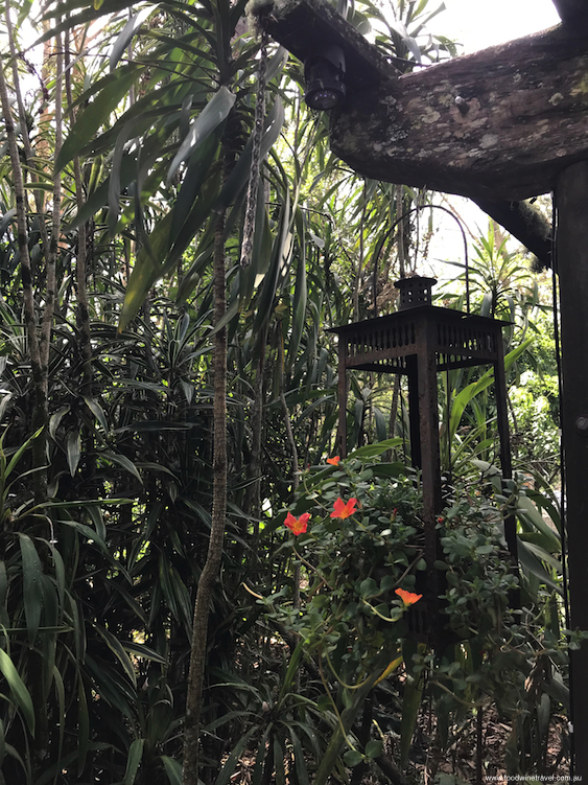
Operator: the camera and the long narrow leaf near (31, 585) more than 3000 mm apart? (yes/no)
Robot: No
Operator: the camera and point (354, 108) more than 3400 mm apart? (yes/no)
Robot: No
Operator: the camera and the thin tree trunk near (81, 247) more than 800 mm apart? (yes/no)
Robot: Yes
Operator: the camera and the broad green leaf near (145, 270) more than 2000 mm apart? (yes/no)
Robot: No
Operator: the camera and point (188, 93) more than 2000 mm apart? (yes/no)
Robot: No
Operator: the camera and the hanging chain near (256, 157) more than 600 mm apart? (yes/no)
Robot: Yes
